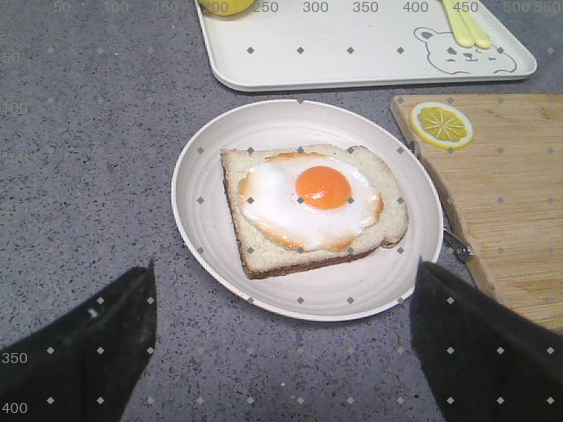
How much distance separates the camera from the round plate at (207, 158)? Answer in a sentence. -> The estimated depth of the round plate at (207, 158) from the camera is 33.8cm.
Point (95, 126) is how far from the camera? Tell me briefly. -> The camera depth at point (95, 126) is 35.7cm.
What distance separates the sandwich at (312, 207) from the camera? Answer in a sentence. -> The sandwich at (312, 207) has a depth from the camera of 30.6cm.
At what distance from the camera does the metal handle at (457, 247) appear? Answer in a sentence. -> From where the picture was taken, the metal handle at (457, 247) is about 32.7cm away.
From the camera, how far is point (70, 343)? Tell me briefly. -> The camera sees point (70, 343) at a depth of 7.1cm.
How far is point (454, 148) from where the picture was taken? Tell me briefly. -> The camera is separated from point (454, 148) by 38.3cm.
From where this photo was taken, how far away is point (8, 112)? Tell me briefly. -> The depth of point (8, 112) is 35.2cm.
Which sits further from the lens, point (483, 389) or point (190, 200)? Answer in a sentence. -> Of point (190, 200) and point (483, 389), the one with the larger depth is point (190, 200).
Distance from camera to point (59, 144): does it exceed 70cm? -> No.
